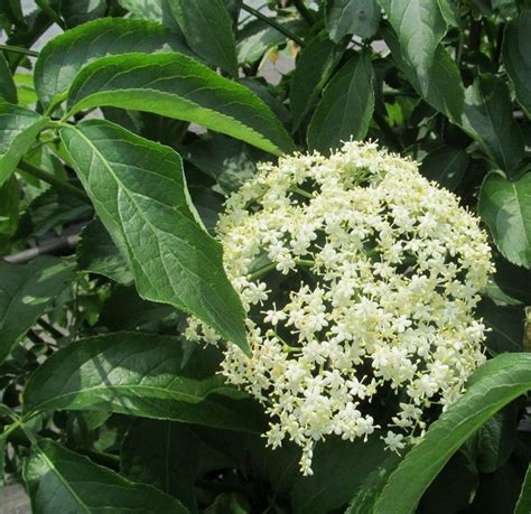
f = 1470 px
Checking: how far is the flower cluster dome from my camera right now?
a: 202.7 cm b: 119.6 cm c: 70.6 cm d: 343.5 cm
c
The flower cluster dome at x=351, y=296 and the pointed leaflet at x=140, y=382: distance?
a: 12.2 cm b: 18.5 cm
a
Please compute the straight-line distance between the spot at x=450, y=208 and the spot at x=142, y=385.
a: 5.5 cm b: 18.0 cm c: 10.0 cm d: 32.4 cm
b
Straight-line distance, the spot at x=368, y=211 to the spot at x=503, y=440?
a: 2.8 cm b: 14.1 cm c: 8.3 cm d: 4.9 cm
b
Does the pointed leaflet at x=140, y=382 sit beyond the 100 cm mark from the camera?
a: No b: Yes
a
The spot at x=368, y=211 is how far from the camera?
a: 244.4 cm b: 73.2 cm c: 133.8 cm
b
